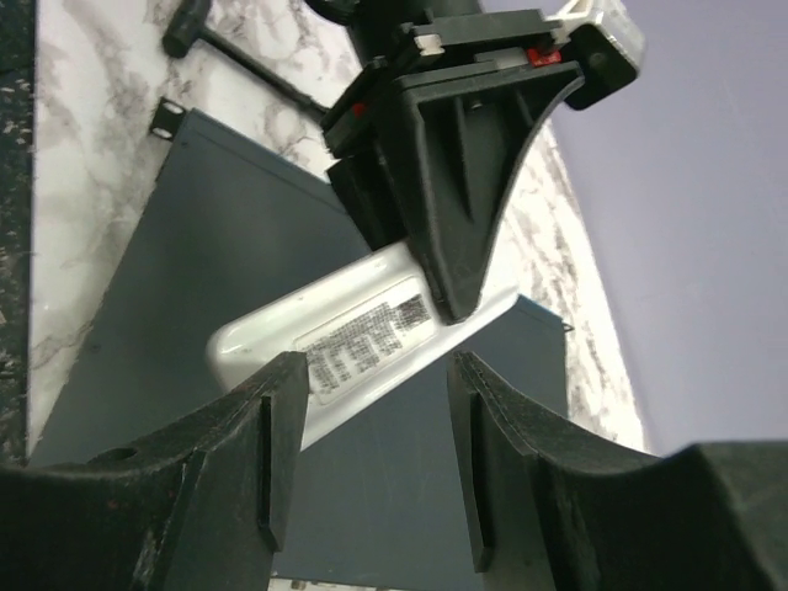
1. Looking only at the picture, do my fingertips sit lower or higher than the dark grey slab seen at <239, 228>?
In the picture, the fingertips appear lower than the dark grey slab seen at <239, 228>.
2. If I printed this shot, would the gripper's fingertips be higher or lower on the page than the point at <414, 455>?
The gripper's fingertips are higher in the shot.
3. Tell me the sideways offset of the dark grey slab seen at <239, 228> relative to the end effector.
I'd say 10.4cm to the left.
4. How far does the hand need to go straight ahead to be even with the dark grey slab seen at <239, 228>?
Approximately 17.8cm.
